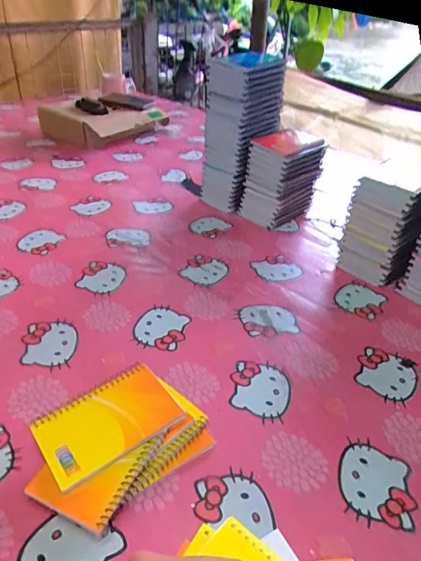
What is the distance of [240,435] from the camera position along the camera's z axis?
1.549 ft

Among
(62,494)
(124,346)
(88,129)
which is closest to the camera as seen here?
(62,494)

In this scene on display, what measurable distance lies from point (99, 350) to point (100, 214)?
41.8 cm

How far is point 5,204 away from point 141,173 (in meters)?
0.334

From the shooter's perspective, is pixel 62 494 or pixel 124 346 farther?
pixel 124 346

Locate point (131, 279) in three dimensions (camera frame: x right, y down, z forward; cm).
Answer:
(-12.6, -0.2, 69.7)

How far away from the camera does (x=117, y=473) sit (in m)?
0.400

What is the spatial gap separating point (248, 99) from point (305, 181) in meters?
0.186

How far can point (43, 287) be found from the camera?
0.669m

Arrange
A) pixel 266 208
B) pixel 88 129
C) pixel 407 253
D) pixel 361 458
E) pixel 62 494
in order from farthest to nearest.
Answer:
pixel 88 129
pixel 266 208
pixel 407 253
pixel 361 458
pixel 62 494

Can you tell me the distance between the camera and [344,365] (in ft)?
1.867

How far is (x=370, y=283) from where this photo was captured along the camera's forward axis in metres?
0.721

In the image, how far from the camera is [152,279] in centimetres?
70.7

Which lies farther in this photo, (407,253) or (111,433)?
(407,253)

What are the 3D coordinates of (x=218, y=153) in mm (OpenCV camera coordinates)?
(16, -256, 879)

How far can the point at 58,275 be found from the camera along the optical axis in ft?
2.297

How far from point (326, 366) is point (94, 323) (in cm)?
32.1

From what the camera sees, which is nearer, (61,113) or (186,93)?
(61,113)

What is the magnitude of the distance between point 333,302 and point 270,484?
328 millimetres

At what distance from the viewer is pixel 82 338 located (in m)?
0.586

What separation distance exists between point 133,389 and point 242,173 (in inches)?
21.16

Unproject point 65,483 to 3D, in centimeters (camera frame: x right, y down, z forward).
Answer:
(-12.9, 18.1, 38.8)

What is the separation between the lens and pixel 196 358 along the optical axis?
0.562 m
